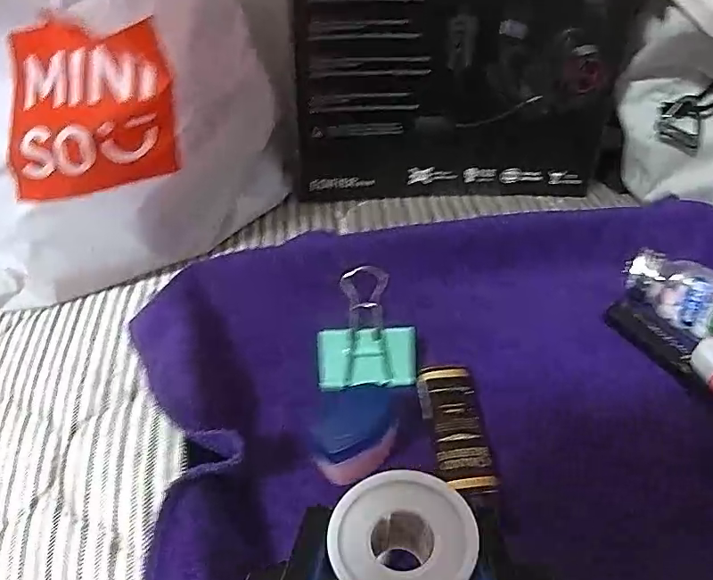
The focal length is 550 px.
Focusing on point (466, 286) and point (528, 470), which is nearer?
point (528, 470)

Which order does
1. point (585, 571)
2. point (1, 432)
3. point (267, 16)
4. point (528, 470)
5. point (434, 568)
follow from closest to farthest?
point (434, 568) → point (585, 571) → point (528, 470) → point (1, 432) → point (267, 16)

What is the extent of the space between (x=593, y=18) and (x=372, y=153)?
6.54 inches

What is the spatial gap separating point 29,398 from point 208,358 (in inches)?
4.64

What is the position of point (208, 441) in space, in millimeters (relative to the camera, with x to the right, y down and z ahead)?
(-55, 54, 190)

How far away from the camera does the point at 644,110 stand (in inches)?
13.21

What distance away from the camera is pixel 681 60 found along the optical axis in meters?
0.298

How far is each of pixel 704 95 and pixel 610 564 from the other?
31.4cm

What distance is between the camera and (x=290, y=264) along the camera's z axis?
0.273m

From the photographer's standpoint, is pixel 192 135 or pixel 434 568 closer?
pixel 434 568

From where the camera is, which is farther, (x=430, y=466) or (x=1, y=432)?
(x=1, y=432)

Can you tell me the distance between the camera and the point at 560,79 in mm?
316

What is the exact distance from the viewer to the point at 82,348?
0.918ft

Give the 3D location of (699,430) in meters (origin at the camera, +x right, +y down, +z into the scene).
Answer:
(0.167, 0.063, 0.223)

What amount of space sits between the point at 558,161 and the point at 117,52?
287mm

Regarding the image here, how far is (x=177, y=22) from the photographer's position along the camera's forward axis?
0.662 ft

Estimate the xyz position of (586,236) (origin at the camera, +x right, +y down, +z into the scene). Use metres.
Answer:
(0.133, -0.034, 0.299)

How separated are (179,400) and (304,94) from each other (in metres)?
0.196

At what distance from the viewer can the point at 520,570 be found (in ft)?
0.281

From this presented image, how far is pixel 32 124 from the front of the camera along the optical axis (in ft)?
0.713

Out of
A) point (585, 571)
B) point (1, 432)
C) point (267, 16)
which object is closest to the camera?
point (585, 571)

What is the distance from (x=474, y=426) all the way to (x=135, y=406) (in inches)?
6.40

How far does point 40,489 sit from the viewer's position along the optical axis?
21.6cm
